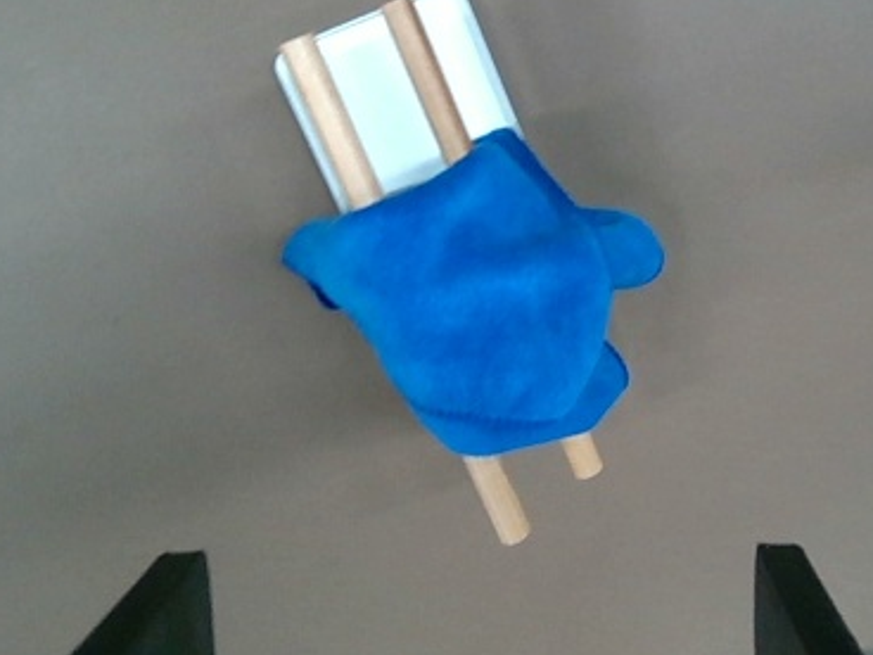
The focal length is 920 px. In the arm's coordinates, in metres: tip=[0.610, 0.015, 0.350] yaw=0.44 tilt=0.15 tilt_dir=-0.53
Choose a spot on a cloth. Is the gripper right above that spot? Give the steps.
Cloth: at (478, 278)
Spot straight below the gripper: (473, 254)
Gap right in the image ≈ 0.001 m
Gap up in the image ≈ -0.009 m
Image right, in the arm's axes = (cos(yaw), sin(yaw)) = (cos(0.44), sin(0.44)) = (0.905, 0.426)
Image up, in the arm's axes = (-sin(yaw), cos(yaw)) = (-0.426, 0.905)
Move = gap right × image right + gap up × image up = 0.001 × (0.905, 0.426) + (-0.009) × (-0.426, 0.905) = (0.005, -0.008) m
Goal = tip + move = (0.610, 0.015) + (0.005, -0.008) = (0.615, 0.007) m
Length of the move = √(0.005² + (-0.008)²) = 0.009 m
Lined up (within 0.02 m)? 0.009 < 0.02, so yes
